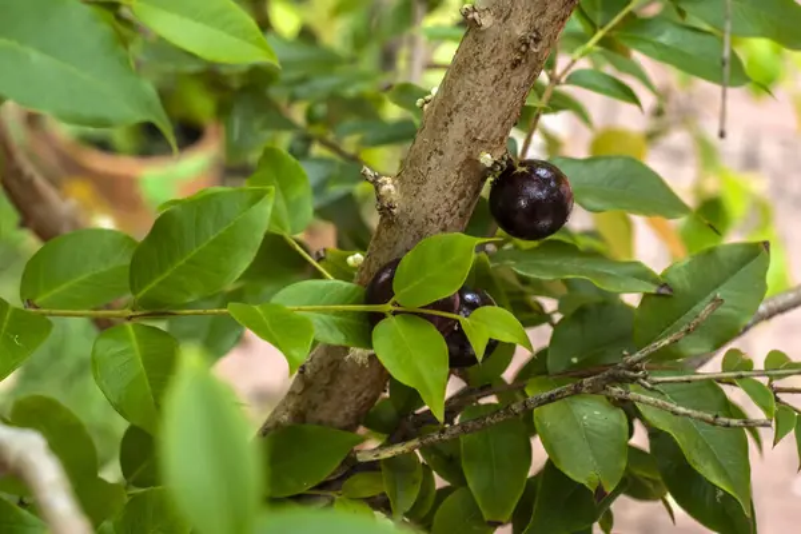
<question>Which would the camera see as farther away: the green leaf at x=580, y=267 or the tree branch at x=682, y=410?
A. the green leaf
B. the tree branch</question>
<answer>A.</answer>
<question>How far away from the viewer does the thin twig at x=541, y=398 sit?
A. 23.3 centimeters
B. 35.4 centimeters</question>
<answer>B.</answer>
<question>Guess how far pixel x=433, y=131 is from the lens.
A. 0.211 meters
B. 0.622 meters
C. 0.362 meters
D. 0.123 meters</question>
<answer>C.</answer>
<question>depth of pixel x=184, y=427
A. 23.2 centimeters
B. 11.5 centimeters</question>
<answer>A.</answer>
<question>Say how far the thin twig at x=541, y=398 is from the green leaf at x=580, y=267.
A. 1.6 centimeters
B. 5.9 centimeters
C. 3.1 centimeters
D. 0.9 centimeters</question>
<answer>B.</answer>
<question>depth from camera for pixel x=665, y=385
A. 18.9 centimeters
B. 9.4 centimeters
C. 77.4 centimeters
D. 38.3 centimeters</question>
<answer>D.</answer>
